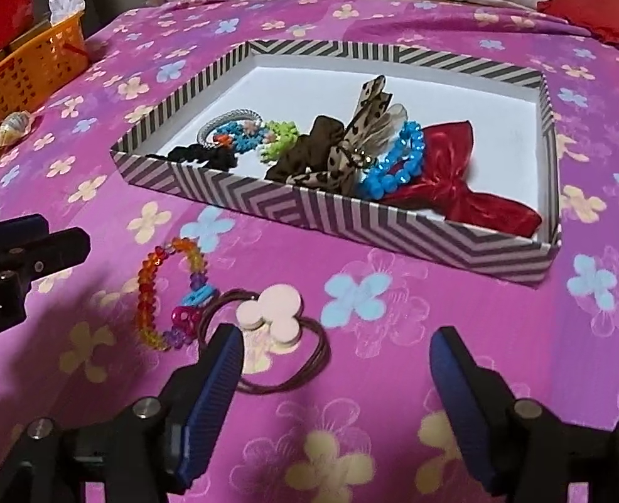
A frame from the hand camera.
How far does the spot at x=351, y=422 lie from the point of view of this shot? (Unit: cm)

16 cm.

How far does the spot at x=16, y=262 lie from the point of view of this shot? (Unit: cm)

13 cm.

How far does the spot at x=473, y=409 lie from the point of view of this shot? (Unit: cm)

8 cm.

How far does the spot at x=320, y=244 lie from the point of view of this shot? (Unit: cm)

23 cm.

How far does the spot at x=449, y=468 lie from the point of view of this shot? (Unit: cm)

14 cm.

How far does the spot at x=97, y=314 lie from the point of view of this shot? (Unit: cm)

22 cm.

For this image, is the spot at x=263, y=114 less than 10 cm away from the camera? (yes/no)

No.

